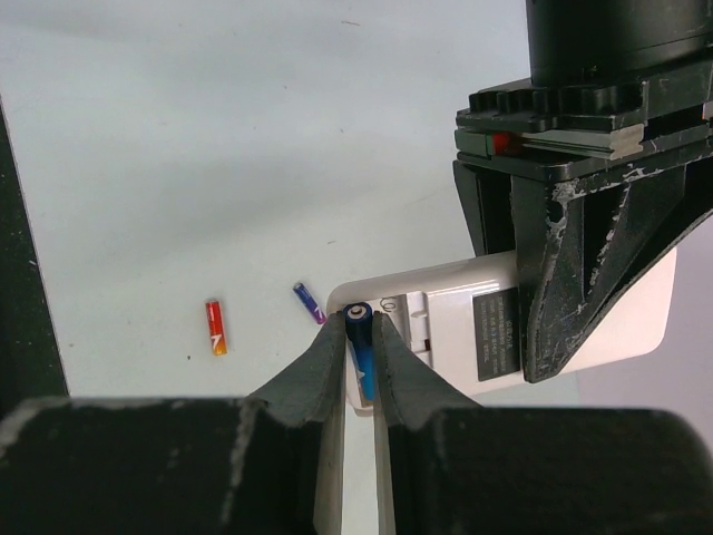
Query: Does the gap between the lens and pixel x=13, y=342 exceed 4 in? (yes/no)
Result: Yes.
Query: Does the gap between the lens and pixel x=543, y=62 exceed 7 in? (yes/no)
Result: No.
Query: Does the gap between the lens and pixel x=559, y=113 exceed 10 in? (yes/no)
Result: No.
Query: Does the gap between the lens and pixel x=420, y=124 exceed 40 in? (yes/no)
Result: No.
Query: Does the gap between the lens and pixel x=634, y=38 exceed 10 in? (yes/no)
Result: No.
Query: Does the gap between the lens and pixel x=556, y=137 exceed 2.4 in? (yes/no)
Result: Yes.
